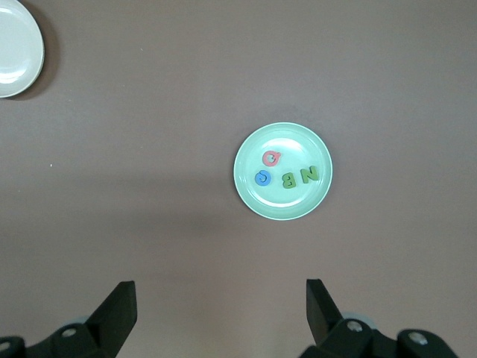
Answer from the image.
For the green plate, the width is 7.9 inches.
